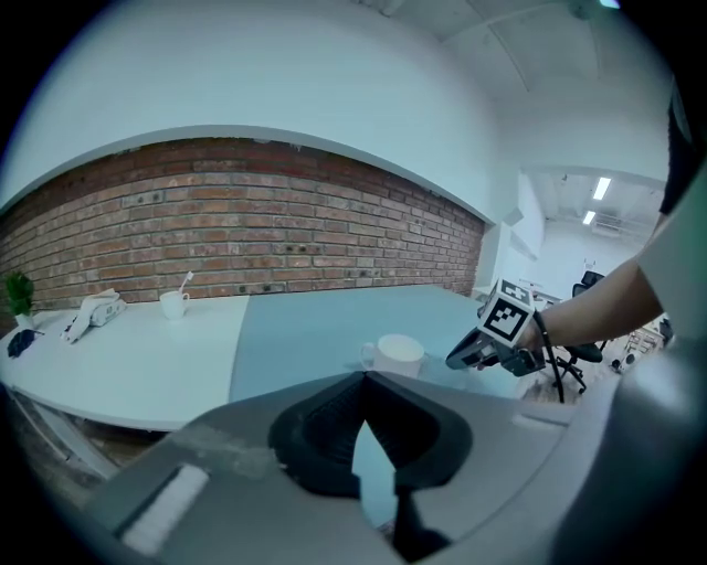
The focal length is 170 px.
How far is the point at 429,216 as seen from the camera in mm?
1021

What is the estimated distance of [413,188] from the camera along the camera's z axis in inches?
35.41

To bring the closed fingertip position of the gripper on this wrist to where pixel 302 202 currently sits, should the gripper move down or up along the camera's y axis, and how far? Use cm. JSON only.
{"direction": "up", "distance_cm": 41.9}

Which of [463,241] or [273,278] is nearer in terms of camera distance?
[273,278]

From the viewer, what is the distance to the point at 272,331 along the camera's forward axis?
0.42m

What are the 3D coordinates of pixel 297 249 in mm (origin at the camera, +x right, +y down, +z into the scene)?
(-261, -165, 704)

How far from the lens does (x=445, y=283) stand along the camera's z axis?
1.32 metres

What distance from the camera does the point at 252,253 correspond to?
618 millimetres

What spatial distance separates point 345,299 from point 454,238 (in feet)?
3.55

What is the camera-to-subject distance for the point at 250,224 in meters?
0.58

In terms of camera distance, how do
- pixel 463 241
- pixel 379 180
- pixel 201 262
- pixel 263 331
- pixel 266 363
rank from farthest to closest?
1. pixel 463 241
2. pixel 379 180
3. pixel 201 262
4. pixel 263 331
5. pixel 266 363

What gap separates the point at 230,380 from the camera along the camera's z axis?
24.3cm

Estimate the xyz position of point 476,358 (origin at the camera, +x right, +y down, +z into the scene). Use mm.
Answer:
(208, 124, 241)

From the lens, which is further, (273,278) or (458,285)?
(458,285)

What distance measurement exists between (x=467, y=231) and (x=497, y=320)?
1.46 meters

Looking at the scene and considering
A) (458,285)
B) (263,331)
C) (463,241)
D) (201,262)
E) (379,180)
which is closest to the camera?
(263,331)

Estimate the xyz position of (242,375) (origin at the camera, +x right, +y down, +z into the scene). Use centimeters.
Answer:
(-21.9, 17.0, 26.1)

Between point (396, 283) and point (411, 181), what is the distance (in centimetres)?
63.5

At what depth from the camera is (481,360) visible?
0.24 m

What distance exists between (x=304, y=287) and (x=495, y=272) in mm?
1815

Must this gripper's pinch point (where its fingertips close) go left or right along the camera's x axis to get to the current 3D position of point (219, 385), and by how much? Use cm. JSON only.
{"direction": "left", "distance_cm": 25.5}

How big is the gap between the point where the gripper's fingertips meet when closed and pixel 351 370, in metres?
0.25

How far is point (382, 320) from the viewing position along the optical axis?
1.834 ft

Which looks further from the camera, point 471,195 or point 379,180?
point 471,195

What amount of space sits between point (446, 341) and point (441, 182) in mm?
897

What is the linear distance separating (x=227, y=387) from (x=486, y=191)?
1895 mm

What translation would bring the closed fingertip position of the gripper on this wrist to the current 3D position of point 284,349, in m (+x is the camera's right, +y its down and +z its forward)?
(-0.178, 0.093, 0.251)
